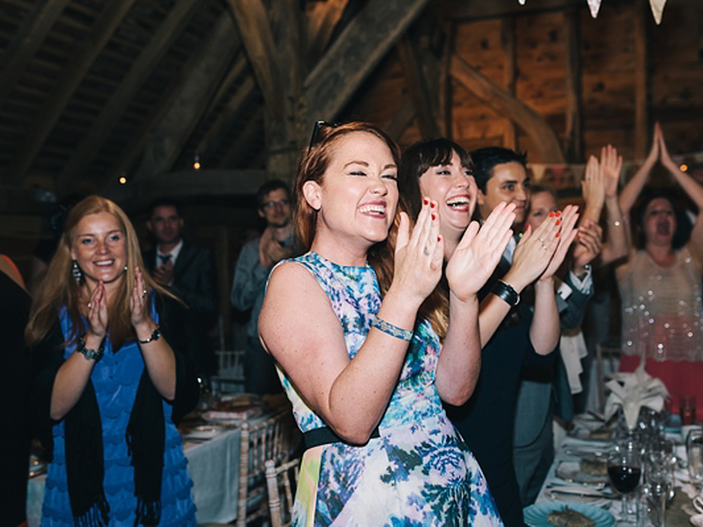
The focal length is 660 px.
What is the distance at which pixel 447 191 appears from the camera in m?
1.72

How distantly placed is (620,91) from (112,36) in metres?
4.79

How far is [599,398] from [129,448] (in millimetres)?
2499

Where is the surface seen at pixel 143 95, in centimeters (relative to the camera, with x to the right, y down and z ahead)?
(-191, -154, 609)

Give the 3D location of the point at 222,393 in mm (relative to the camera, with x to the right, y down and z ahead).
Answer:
(-713, 717, 3672)

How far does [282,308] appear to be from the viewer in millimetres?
1177

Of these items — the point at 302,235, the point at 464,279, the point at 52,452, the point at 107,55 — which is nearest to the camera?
the point at 464,279

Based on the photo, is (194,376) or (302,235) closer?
(302,235)

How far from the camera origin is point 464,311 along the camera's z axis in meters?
1.28

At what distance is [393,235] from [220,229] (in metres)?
7.43

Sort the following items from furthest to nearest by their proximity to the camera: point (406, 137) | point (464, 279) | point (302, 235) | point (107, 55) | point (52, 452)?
point (406, 137)
point (107, 55)
point (52, 452)
point (302, 235)
point (464, 279)

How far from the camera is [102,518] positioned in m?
2.02

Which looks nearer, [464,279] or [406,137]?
[464,279]

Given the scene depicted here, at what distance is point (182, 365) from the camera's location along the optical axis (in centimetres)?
221

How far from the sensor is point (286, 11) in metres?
4.11

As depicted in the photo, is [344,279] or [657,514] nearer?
[344,279]

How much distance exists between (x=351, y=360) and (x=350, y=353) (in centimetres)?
11

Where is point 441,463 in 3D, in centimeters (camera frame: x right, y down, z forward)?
(17, 37, 122)

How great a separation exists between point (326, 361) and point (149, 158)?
5.52 meters

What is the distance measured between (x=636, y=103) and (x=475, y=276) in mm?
6041

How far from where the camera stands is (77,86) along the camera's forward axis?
529 cm

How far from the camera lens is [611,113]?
668 centimetres

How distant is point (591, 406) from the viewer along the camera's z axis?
4040 millimetres
